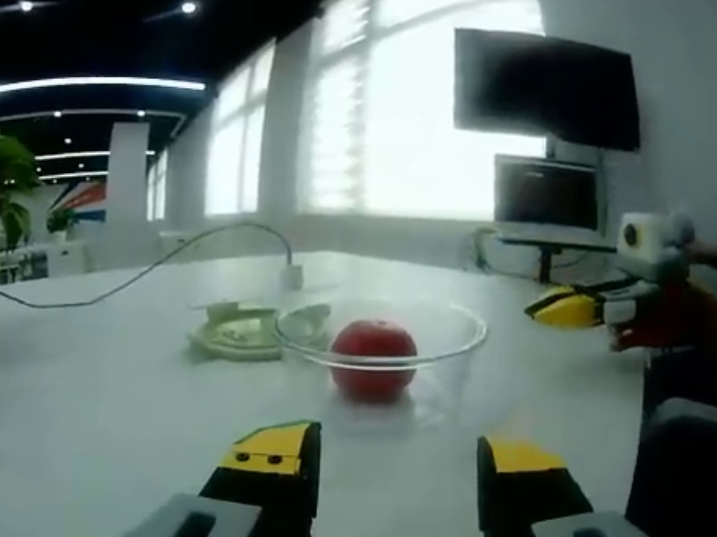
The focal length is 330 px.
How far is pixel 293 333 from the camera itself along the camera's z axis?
0.894ft

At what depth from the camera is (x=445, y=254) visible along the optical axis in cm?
157.5

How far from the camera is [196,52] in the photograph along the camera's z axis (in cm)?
313.6

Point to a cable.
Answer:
(152, 268)

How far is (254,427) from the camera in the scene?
21.2cm

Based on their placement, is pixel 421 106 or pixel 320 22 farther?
pixel 320 22

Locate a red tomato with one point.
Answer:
(372,358)

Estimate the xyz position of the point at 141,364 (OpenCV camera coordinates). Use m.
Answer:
(-0.237, 0.095, 0.290)

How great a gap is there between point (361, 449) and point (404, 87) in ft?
6.296

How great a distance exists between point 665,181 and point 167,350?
1.397 metres

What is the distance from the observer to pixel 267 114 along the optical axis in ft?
9.416

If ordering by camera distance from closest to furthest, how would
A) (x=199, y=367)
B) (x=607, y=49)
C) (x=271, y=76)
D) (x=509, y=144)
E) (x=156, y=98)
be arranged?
1. (x=199, y=367)
2. (x=607, y=49)
3. (x=509, y=144)
4. (x=271, y=76)
5. (x=156, y=98)

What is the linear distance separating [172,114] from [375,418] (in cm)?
607.9

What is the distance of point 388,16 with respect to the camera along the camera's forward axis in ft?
5.782

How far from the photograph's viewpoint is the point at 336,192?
215.1cm

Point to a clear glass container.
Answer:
(432, 337)

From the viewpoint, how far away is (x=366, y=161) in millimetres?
1939

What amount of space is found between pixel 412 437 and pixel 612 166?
1214 mm

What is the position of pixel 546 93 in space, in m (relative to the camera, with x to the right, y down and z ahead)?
(0.557, -0.561, 0.812)

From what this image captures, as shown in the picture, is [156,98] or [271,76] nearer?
[271,76]
